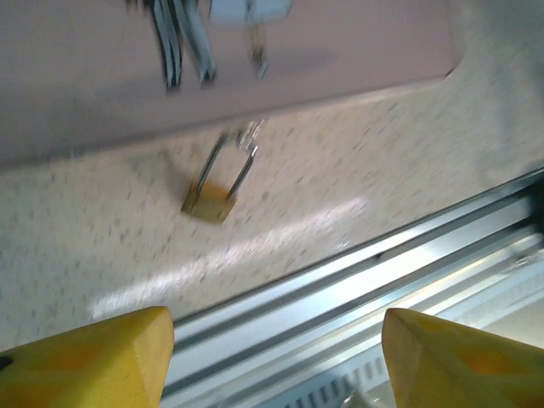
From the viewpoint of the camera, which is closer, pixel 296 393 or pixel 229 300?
pixel 229 300

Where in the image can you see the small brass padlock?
(209,202)

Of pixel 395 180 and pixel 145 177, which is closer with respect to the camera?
pixel 145 177

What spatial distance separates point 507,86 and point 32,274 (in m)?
0.400

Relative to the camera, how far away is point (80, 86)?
12.5 centimetres

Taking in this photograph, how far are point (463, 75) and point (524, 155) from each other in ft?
0.345

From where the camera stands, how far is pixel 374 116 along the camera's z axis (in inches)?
10.14

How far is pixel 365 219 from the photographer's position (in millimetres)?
268

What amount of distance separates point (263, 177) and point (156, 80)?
0.385 ft

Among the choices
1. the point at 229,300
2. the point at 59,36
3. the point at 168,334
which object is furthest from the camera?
the point at 229,300

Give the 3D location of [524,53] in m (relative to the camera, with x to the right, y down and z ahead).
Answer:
(0.225, -0.134, 0.292)

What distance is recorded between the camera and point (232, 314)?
0.247 metres

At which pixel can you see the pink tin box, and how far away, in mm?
(340, 59), 153 mm

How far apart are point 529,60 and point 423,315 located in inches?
12.90

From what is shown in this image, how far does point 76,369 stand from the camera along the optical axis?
0.203ft

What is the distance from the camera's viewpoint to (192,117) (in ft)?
0.455

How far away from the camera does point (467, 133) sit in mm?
286

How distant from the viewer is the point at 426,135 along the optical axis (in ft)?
0.899

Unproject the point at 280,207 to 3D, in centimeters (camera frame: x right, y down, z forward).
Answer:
(0.6, 0.3, 24.6)
